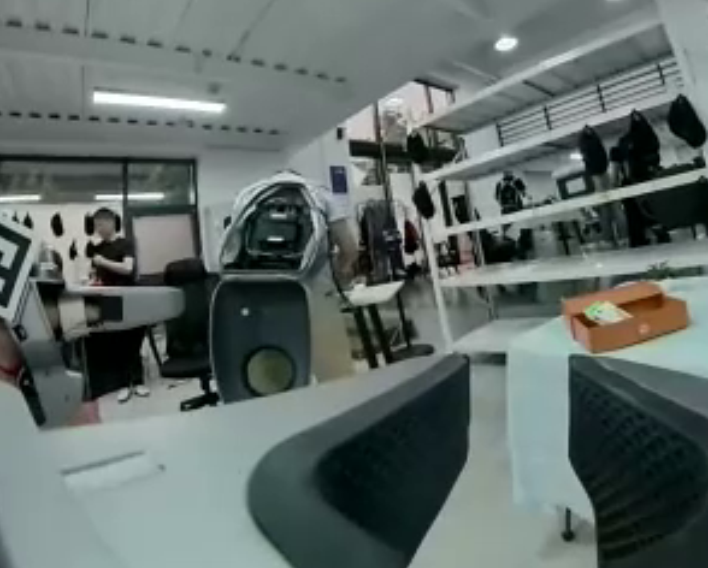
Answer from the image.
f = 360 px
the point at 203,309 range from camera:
310 cm
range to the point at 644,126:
120 cm
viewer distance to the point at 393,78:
339 cm
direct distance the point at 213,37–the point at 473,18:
223 cm
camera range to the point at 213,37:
275 cm
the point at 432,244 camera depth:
268 cm
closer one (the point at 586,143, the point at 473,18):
the point at 586,143
